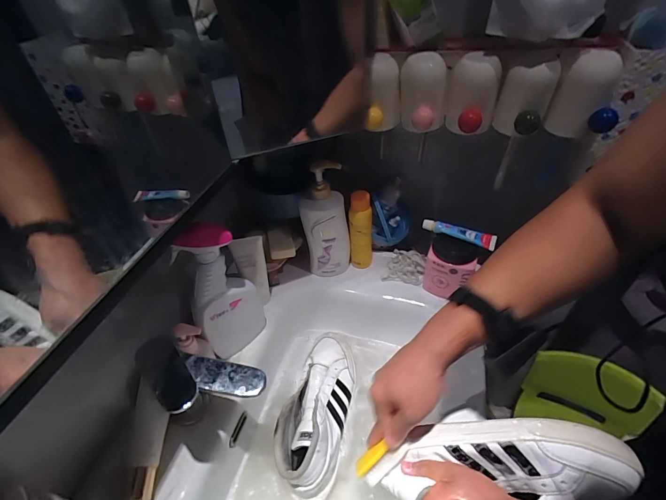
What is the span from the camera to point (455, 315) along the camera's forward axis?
1.283 ft

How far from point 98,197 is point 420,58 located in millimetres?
1007

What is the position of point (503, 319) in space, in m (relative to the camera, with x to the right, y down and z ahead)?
(0.183, 0.075, 0.376)

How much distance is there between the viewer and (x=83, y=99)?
2.470 feet

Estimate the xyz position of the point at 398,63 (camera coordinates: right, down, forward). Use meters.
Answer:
(0.101, -0.286, 0.537)

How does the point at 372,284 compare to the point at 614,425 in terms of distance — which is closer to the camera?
the point at 372,284

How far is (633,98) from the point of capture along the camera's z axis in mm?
498

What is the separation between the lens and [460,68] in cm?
52.0

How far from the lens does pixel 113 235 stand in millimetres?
1157

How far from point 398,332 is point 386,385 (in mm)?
306

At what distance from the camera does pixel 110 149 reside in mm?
900

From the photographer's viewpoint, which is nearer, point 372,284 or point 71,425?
point 71,425

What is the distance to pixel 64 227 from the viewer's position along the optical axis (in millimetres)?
576

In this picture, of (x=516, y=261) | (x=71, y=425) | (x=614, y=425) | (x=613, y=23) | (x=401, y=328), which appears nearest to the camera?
(x=516, y=261)

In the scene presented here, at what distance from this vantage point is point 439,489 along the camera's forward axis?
0.387 meters

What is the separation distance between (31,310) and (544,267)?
0.795m

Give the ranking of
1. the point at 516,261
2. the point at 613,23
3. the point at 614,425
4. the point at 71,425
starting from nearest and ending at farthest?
the point at 516,261, the point at 71,425, the point at 613,23, the point at 614,425

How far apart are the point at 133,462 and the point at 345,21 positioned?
104.6cm

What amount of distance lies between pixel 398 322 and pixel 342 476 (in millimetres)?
288

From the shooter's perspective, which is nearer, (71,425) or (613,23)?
(71,425)

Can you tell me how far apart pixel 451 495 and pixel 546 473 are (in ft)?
0.358

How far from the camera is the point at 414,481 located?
16.21 inches

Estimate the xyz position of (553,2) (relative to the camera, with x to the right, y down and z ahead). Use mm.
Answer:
(260, -292, 413)
